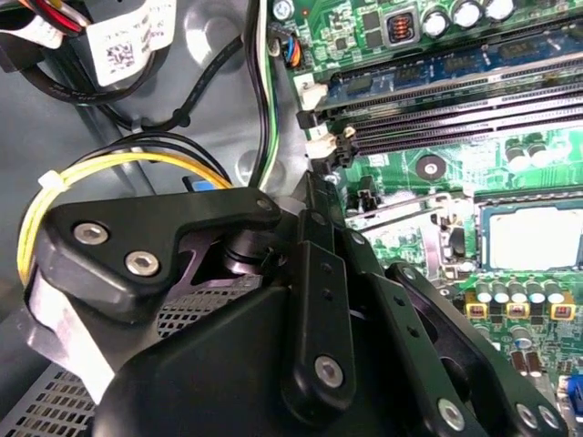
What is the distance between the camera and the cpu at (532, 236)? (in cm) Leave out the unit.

14.8

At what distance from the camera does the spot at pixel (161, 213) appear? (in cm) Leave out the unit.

8.6

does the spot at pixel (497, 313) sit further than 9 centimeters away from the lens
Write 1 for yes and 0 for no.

1

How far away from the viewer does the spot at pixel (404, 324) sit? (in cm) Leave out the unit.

8.6

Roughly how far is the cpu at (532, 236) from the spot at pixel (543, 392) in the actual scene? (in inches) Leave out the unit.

4.1

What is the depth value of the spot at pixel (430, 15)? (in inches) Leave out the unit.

4.3

